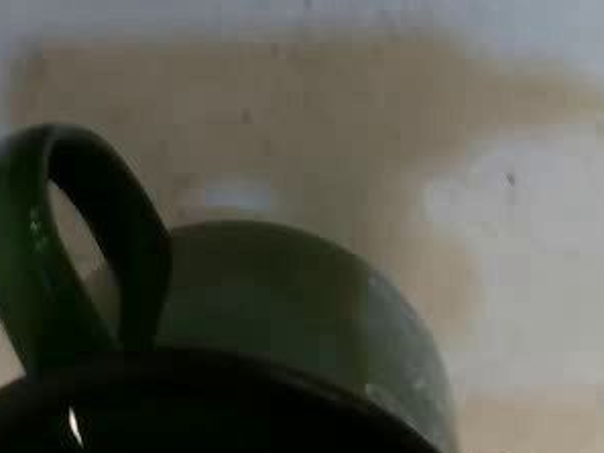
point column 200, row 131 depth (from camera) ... 10.0 in
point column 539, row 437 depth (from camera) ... 10.4 in
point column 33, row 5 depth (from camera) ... 9.8 in
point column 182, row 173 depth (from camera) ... 10.0 in
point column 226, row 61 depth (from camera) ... 9.8 in
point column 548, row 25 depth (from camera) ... 9.7 in
